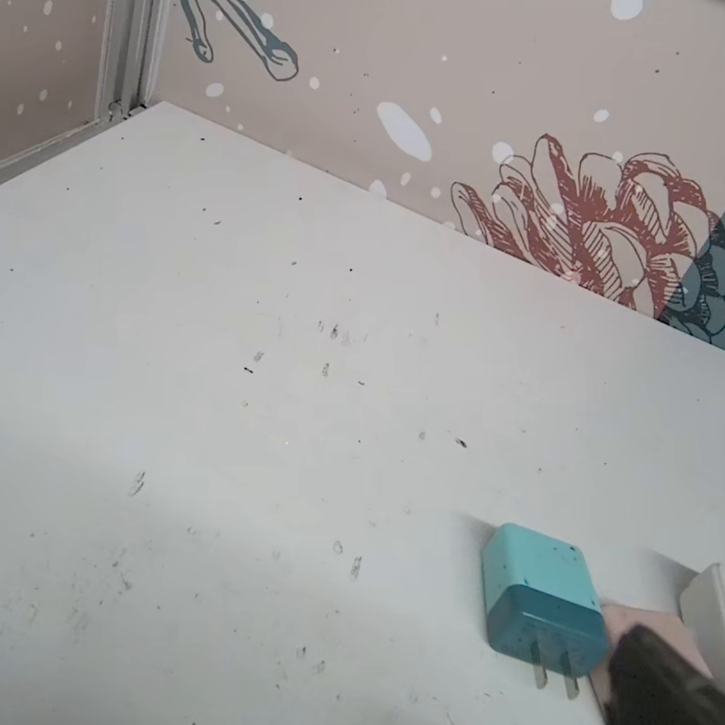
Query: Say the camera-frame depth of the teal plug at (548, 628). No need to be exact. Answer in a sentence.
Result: In this image, the depth of the teal plug at (548, 628) is roughly 25 centimeters.
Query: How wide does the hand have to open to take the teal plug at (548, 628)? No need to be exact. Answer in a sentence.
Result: The real width of the teal plug at (548, 628) is roughly 5 centimeters.
